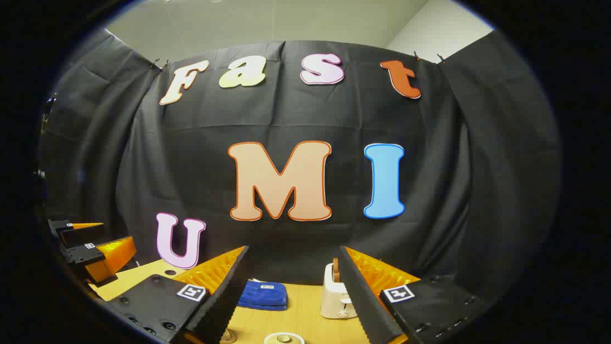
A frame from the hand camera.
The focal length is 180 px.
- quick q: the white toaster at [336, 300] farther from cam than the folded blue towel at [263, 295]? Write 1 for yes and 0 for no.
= 0
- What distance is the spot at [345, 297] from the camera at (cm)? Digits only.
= 32.9
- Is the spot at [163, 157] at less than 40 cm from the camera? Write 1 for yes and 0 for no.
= 0
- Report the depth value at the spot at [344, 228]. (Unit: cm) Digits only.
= 61.1
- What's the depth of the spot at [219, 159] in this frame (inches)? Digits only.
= 25.4
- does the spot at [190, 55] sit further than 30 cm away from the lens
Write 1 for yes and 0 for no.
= 1
